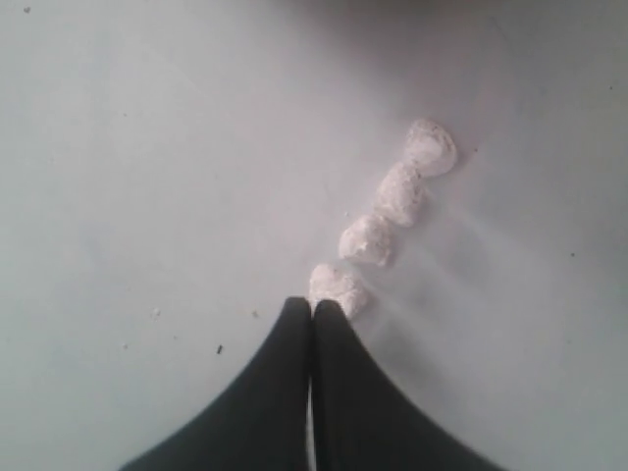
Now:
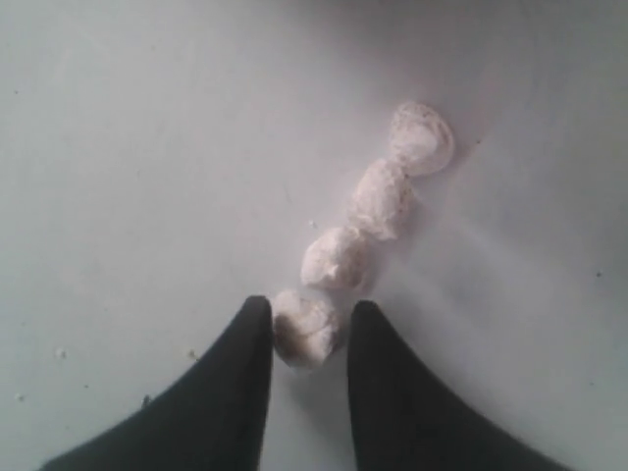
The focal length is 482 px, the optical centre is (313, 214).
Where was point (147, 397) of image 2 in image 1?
[220, 347]
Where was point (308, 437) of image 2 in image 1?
hidden
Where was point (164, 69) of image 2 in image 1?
[234, 97]
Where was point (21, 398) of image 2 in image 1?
[124, 346]
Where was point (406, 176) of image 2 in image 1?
[419, 176]
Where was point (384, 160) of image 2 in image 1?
[401, 163]
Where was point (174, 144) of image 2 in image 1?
[241, 153]
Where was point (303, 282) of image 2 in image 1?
[340, 255]
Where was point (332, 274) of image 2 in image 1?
[363, 248]
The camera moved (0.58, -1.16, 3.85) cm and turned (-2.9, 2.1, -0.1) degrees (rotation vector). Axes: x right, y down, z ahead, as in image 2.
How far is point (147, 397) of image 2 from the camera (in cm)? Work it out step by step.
Match in image 1: (220, 347)
Lens distortion: small
Without the rotation = (220, 347) rotated by (2.9, -2.1, 0.1) degrees = (203, 322)
Shift in y = 322 - 397 = -75 px
Pixels from centre = 322 - 214 = 108 px
Depth = (focal length × move down - pixels from centre × move ahead) / shift = (482 × (-1.16) - 108 × 3.85) / (-75) = (-559.12 - 415.8) / (-75) = -974.92 / (-75) = 13.0 cm
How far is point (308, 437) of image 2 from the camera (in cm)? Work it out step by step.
Match in image 1: hidden, so can't triangulate
Depth by eye ≈ 12.8 cm
